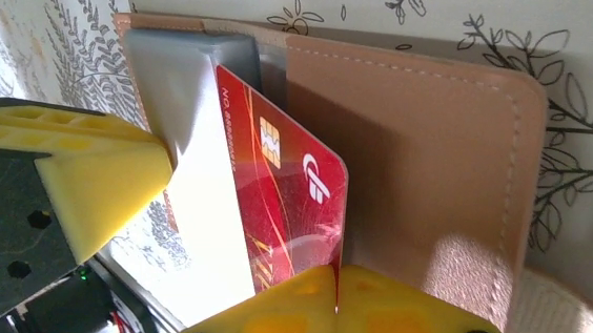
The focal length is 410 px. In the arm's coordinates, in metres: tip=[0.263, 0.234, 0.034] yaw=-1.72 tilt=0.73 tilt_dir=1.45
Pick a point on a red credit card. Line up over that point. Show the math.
Red credit card: pixel (289, 178)
Going straight down, the gripper lands at: (378, 248)
Gap right in the picture: about -0.019 m
Gap up in the picture: about 0.018 m
Picture right, in the arm's axes = (cos(yaw), sin(yaw)) = (cos(-1.72), sin(-1.72)) = (-0.149, -0.989)
Picture up, in the arm's axes = (-sin(yaw), cos(yaw)) = (0.989, -0.149)
Move = gap right * picture right + gap up * picture up = -0.019 * (-0.149, -0.989) + 0.018 * (0.989, -0.149) = (0.021, 0.016) m
New position = tip + move = (0.263, 0.234) + (0.021, 0.016) = (0.284, 0.250) m
Length of the move = sqrt(0.021^2 + 0.016^2) = 0.026 m
Already lined up (within 0.02 m)? 0.026 >= 0.02, so no
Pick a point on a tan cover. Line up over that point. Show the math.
Tan cover: pixel (436, 138)
Going straight down, the gripper lands at: (378, 248)
Gap right in the picture: about 0.013 m
Gap up in the picture: about 0.035 m
Picture right, in the arm's axes = (cos(yaw), sin(yaw)) = (cos(-1.72), sin(-1.72)) = (-0.149, -0.989)
Picture up, in the arm's axes = (-sin(yaw), cos(yaw)) = (0.989, -0.149)
Move = gap right * picture right + gap up * picture up = 0.013 * (-0.149, -0.989) + 0.035 * (0.989, -0.149) = (0.033, -0.018) m
New position = tip + move = (0.263, 0.234) + (0.033, -0.018) = (0.296, 0.216) m
Length of the move = sqrt(0.033^2 + (-0.018)^2) = 0.038 m
Already lined up (within 0.02 m)? 0.038 >= 0.02, so no
